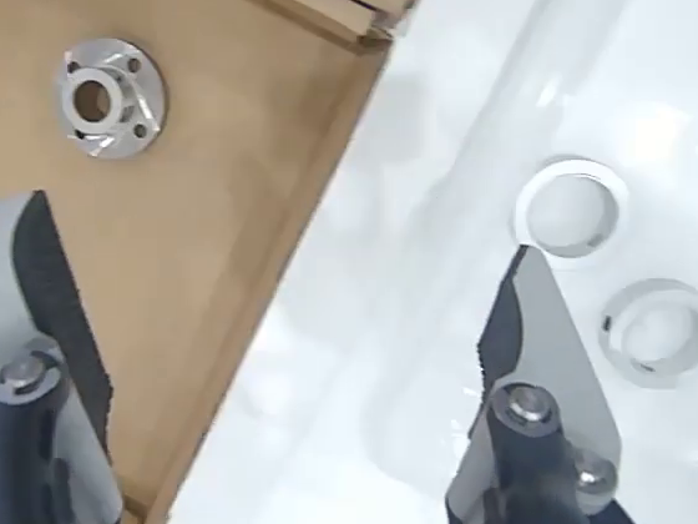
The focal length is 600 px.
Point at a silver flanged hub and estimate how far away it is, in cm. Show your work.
Pixel: (111, 89)
Opposite edges: (112, 38), (112, 157)
Size in pixels = 157 - 38 = 119 px
True size ≈ 5.5 cm
Distance = focal length × true size / size in pixels = 600 × 5.5 / 119 = 27.7 cm
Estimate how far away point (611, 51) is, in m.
0.24
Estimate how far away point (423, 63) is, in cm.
25.8
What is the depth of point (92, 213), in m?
0.30
